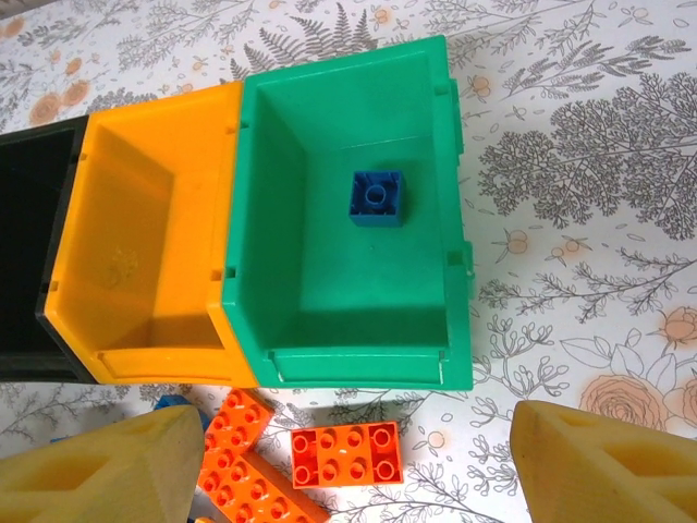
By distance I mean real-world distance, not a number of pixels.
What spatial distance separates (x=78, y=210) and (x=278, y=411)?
180mm

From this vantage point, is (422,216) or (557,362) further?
(422,216)

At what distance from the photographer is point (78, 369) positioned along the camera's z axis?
0.912 feet

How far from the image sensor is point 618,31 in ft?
0.905

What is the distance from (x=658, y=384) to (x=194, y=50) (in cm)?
43.9

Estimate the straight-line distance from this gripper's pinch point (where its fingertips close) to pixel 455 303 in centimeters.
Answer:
10.5

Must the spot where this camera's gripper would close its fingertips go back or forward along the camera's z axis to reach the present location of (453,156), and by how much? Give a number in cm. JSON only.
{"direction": "forward", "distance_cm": 10.8}

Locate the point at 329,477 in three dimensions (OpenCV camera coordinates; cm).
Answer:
(-1.2, 11.9, 23.3)

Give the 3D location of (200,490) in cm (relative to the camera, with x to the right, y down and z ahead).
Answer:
(-9.8, 14.9, 27.3)

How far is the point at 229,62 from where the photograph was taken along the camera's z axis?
0.376 meters

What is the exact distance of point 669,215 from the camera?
0.777 ft

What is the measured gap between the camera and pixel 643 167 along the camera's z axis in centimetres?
24.8

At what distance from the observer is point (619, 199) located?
0.810 ft

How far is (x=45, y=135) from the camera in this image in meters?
0.302

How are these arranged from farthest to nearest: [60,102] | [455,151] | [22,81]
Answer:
[22,81] > [60,102] > [455,151]

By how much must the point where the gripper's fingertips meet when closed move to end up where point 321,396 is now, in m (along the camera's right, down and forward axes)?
(-0.020, 0.049, 0.175)

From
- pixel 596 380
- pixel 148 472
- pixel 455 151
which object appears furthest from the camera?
pixel 596 380

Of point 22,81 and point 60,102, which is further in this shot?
point 22,81

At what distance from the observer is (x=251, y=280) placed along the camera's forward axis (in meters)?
0.224

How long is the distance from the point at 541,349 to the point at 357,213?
135 millimetres

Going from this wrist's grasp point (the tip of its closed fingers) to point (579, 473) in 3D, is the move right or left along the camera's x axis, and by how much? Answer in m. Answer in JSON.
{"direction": "right", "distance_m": 0.035}

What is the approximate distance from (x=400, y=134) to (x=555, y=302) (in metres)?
0.147

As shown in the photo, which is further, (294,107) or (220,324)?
(294,107)

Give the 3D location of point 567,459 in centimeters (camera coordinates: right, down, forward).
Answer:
(3.6, 3.3, 7.1)

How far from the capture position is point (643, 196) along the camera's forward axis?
9.59 inches

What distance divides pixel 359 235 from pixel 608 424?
0.219 meters

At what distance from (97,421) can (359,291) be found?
22.2 cm
